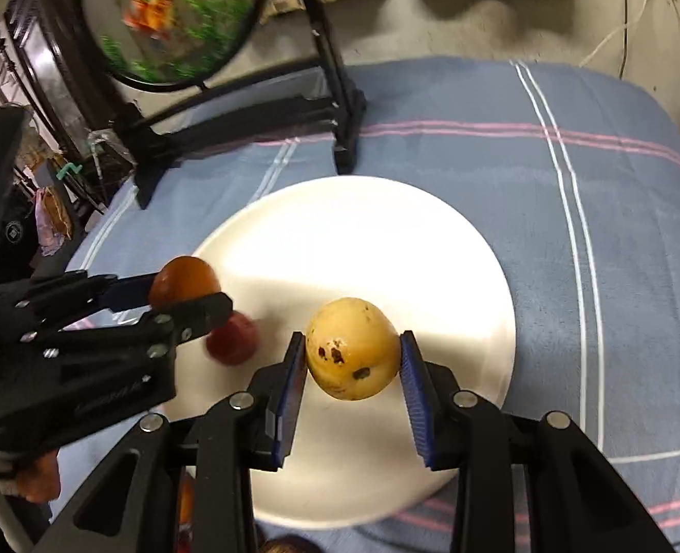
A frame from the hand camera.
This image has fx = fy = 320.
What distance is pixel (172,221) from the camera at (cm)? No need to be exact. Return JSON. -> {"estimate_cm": 36}
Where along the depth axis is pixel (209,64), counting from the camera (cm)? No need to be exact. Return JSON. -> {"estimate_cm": 29}
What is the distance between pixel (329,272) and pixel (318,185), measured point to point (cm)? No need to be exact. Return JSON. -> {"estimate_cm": 8}
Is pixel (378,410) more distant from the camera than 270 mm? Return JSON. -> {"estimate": false}
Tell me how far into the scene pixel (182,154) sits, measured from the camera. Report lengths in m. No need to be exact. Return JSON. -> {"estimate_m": 0.42}
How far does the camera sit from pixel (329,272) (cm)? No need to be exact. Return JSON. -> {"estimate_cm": 24}
